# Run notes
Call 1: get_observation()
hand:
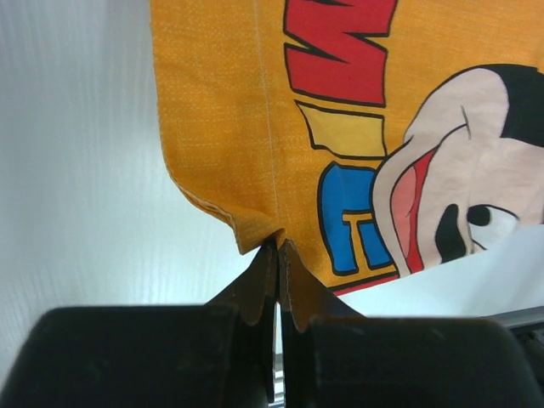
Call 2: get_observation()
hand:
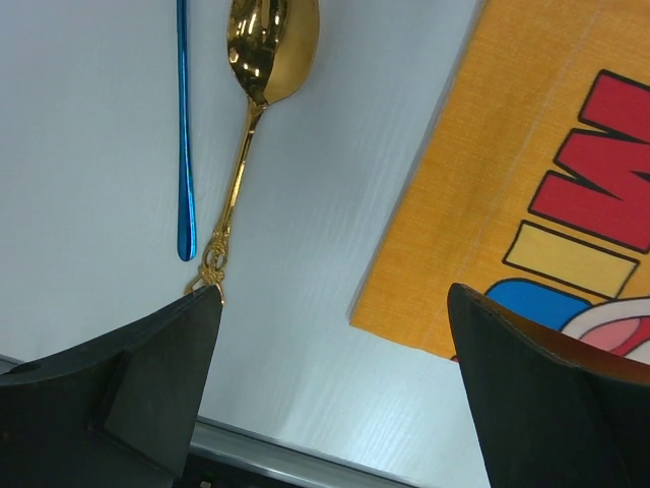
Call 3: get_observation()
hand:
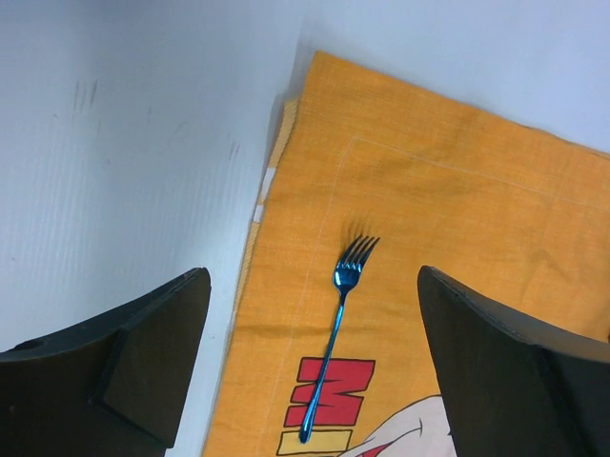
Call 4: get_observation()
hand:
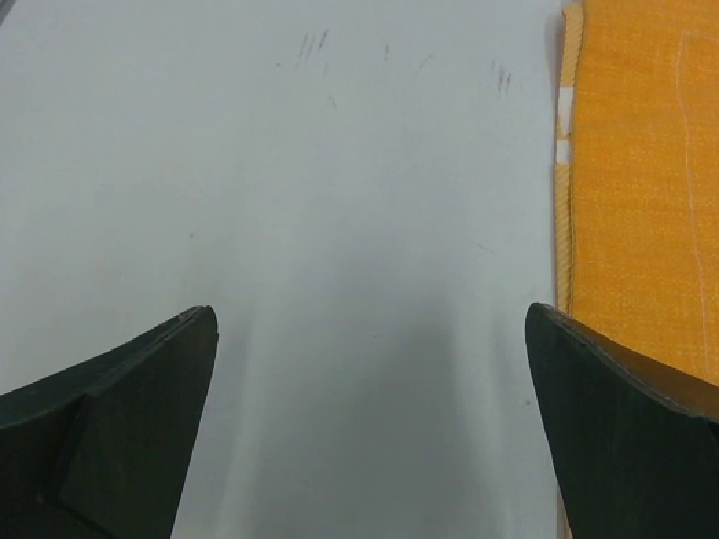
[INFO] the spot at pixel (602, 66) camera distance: 24.2cm
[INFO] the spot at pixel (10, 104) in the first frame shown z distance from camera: 16.0cm
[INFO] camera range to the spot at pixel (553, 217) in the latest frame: 21.3cm
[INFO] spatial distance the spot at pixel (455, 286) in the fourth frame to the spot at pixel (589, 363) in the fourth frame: 9.8cm
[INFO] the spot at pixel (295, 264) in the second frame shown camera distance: 23.7cm
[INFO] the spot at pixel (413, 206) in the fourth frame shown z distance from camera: 21.7cm
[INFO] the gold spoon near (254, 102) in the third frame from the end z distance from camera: 20.2cm
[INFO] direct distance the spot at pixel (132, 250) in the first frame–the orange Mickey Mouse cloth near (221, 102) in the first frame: 12.2cm
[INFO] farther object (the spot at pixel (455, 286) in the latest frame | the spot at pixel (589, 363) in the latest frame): the spot at pixel (455, 286) in the latest frame
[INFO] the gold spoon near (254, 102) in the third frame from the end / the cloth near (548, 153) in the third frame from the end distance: 15.4cm
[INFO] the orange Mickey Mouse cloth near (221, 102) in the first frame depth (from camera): 16.6cm
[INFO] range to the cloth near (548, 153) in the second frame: 20.3cm
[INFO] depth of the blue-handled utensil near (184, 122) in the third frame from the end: 21.0cm
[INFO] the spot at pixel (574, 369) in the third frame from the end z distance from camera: 7.2cm
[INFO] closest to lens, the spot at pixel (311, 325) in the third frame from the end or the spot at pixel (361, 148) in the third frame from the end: the spot at pixel (361, 148) in the third frame from the end
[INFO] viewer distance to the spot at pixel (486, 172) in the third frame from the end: 20.9cm
